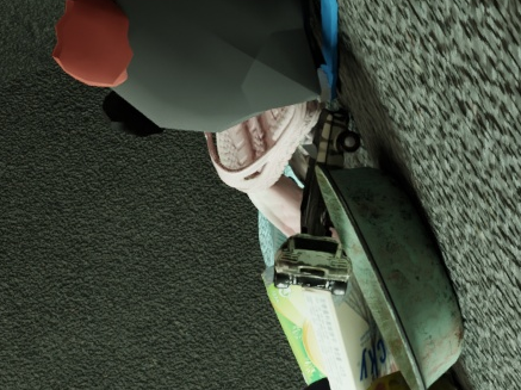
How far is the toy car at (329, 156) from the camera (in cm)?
73.5
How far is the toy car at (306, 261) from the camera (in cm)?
69.5
